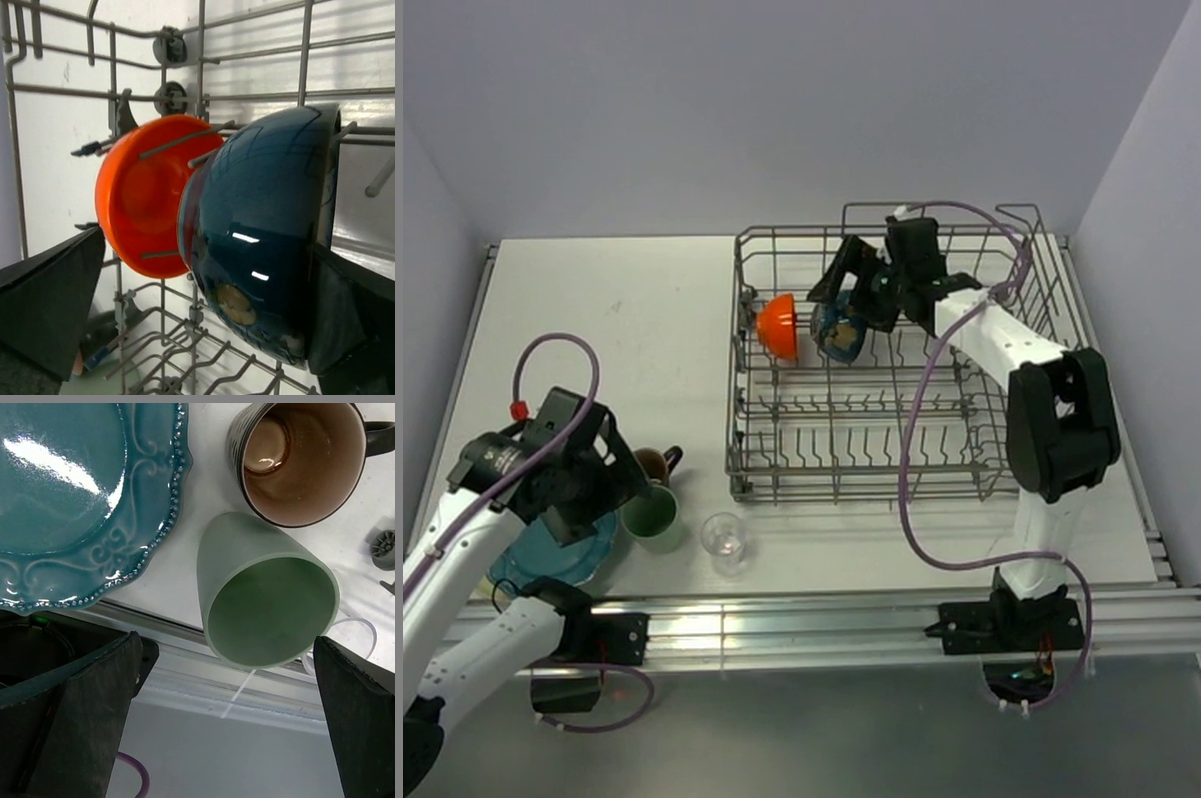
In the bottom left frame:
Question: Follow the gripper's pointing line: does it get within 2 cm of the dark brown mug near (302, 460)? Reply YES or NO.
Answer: NO

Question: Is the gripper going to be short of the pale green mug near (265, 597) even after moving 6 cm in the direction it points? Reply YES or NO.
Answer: YES

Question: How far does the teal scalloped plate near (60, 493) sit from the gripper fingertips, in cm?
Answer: about 14.2 cm

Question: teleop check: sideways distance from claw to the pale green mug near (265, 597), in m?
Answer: 0.025 m to the right

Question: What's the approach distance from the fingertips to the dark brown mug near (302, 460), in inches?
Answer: about 5.2 in

